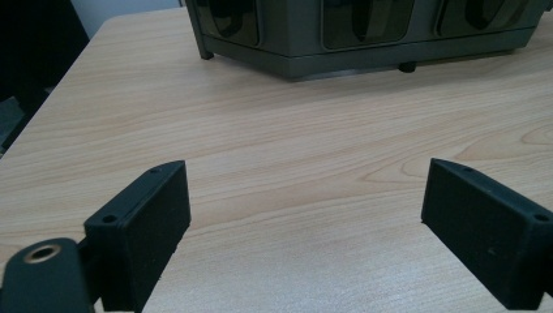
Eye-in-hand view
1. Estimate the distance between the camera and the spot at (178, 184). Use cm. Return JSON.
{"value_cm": 8.6}
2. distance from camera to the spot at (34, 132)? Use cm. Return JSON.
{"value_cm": 25.6}
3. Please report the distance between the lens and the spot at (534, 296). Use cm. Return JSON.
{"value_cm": 6.7}
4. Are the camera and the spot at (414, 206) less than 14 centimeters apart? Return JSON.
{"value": false}
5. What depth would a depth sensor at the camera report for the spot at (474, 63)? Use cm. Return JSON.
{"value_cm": 28.7}
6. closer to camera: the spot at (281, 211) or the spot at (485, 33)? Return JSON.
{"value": "spot at (281, 211)"}
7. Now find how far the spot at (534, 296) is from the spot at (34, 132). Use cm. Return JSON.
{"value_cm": 34.3}
